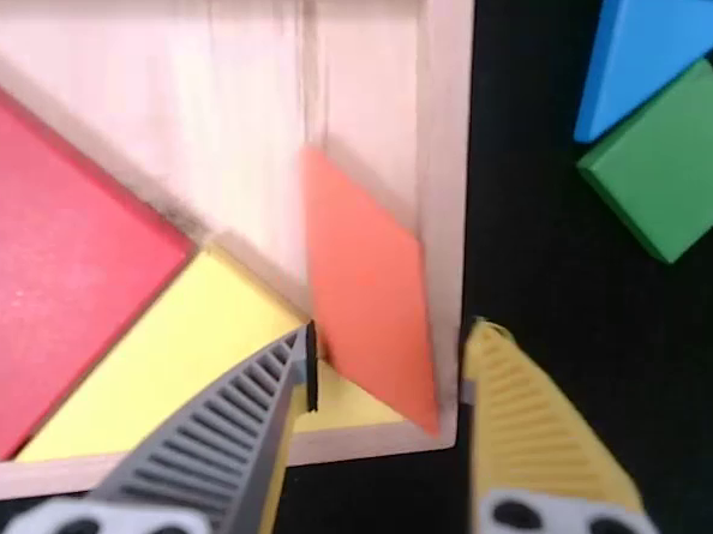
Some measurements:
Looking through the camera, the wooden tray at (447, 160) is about 5 inches away.
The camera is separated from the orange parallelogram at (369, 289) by 5 inches.
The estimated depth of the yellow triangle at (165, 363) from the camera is 5 inches.
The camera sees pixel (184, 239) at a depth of 5 inches.
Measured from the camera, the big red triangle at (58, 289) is 5 inches away.
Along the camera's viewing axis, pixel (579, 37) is 5 inches out.
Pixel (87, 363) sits 5 inches from the camera.
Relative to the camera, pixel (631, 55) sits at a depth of 5 inches.
